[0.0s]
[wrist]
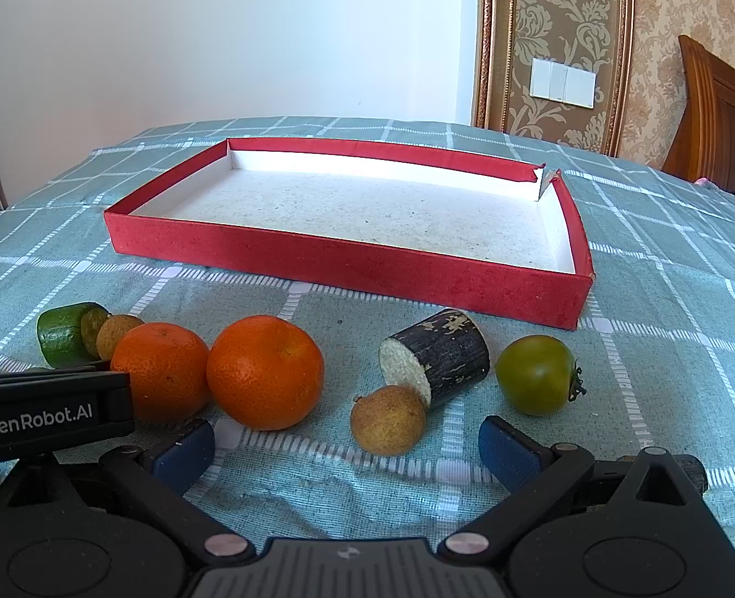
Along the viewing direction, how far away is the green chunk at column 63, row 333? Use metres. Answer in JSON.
{"answer_m": 0.156}
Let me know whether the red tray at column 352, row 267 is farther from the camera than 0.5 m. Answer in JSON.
{"answer": false}
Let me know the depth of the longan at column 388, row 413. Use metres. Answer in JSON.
{"answer_m": 0.134}
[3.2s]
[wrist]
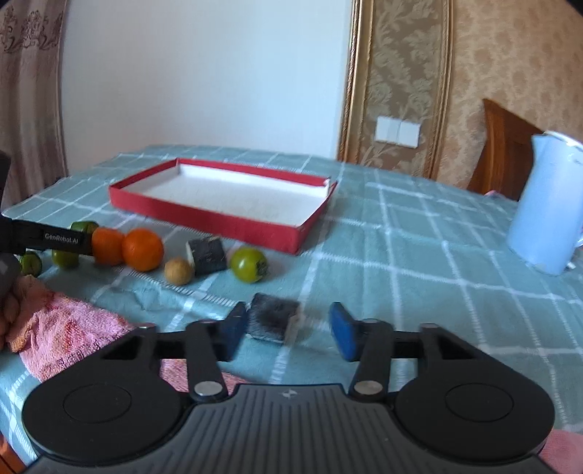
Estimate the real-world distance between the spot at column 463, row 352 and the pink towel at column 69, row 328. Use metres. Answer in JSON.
{"answer_m": 0.227}
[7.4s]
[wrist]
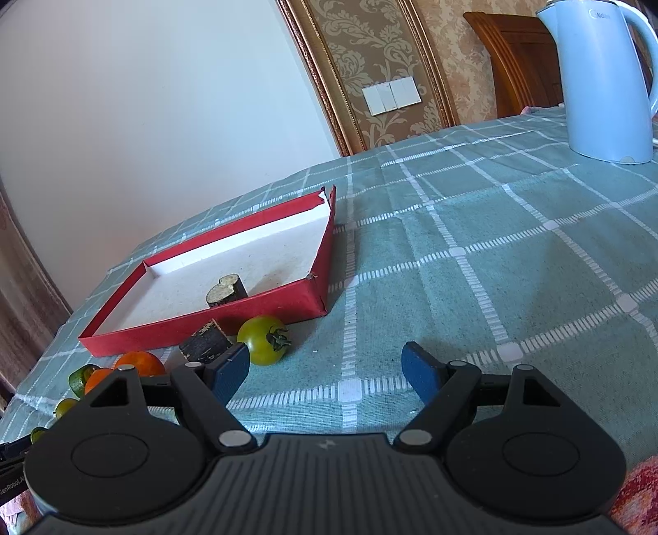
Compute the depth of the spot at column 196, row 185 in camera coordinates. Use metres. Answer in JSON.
{"answer_m": 0.871}
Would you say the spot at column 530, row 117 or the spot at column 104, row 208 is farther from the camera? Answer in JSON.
{"answer": "spot at column 104, row 208"}
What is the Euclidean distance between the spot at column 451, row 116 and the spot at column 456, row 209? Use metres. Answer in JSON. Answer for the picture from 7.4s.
{"answer_m": 0.761}
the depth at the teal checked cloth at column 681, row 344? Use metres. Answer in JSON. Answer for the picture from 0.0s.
{"answer_m": 0.197}
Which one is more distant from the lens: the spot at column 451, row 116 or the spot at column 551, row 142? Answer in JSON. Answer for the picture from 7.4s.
{"answer": "spot at column 451, row 116"}
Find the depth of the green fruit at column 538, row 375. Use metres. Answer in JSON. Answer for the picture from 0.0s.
{"answer_m": 0.147}
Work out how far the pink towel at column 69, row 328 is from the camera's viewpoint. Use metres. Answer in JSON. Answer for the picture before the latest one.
{"answer_m": 0.142}
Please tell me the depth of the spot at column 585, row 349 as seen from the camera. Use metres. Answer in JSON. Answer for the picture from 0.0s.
{"answer_m": 0.193}
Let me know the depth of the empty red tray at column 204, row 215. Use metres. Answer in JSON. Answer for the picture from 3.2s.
{"answer_m": 0.303}
